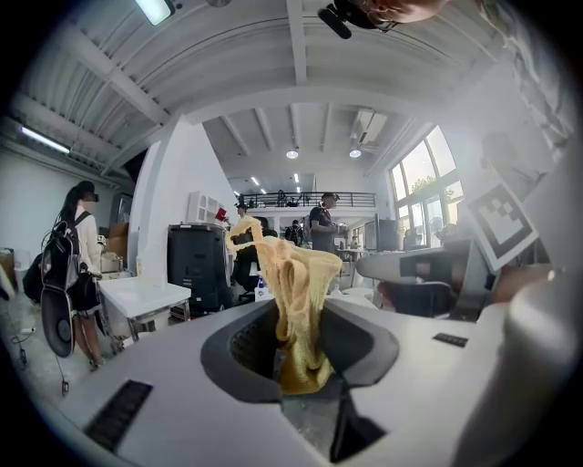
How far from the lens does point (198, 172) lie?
99.40 inches

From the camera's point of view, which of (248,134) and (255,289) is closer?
(255,289)

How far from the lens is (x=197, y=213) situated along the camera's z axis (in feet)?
7.750

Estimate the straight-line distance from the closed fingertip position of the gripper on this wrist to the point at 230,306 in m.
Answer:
1.989

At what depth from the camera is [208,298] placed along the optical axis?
1.217 meters

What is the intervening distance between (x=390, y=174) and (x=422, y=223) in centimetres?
281.5

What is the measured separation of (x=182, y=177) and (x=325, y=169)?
625.2cm

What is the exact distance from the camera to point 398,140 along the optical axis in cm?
373.1

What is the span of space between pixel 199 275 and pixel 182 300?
21.12 inches

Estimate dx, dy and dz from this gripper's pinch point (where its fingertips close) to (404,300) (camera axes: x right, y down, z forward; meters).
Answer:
(0.125, 0.029, 0.020)

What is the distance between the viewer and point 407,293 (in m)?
0.125

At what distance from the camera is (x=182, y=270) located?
117.8cm

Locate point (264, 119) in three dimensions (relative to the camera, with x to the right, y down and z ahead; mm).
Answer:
(-1227, -4745, 4764)

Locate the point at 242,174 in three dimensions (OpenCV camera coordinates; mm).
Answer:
(-2712, -3054, 6763)

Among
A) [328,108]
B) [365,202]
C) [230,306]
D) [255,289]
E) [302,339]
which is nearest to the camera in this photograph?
[302,339]

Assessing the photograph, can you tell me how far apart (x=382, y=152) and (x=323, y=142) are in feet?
8.818

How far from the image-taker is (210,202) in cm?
278.0

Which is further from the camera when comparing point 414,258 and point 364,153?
point 364,153

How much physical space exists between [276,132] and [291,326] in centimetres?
735.4

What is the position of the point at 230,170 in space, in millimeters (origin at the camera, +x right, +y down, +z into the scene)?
(-3440, -3346, 6680)

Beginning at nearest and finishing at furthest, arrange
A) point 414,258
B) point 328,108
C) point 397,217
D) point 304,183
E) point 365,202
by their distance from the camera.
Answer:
point 414,258 → point 328,108 → point 397,217 → point 365,202 → point 304,183

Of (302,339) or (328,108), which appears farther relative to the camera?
(328,108)

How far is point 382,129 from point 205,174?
6.613 m

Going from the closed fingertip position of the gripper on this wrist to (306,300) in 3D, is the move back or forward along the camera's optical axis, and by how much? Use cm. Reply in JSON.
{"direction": "back", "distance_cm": 2.7}

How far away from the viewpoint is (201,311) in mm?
1163

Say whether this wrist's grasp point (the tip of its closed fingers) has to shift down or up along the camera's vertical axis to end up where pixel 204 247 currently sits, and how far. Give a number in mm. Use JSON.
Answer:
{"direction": "down", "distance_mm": 107}

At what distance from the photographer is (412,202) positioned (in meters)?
4.210
